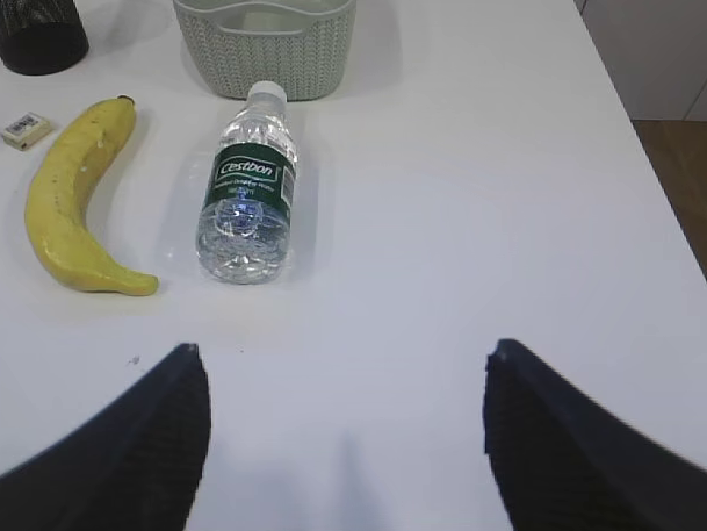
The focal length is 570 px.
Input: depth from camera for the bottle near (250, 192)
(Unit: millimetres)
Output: Approximately 368 millimetres
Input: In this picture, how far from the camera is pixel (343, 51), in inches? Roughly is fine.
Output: Approximately 19 inches
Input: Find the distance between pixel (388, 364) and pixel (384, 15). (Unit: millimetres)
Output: Approximately 405 millimetres
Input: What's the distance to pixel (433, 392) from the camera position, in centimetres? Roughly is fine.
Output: Approximately 35 centimetres
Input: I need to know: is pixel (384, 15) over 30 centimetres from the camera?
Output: Yes
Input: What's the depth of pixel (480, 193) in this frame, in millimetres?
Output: Approximately 453 millimetres
